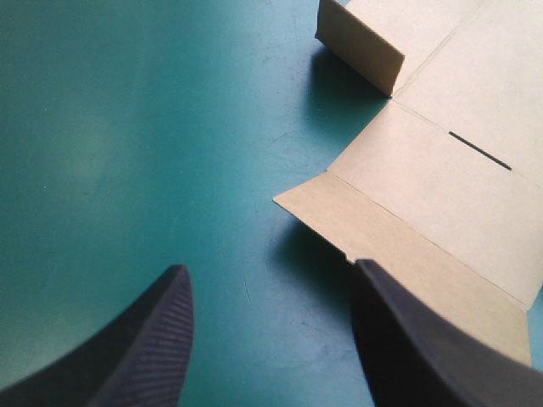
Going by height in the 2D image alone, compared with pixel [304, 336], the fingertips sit higher.
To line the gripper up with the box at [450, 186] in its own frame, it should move 15.2 centimetres to the right and 5.6 centimetres down.
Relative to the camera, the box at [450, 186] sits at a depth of 35.3 centimetres.
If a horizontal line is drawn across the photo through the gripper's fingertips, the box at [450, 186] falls above it.
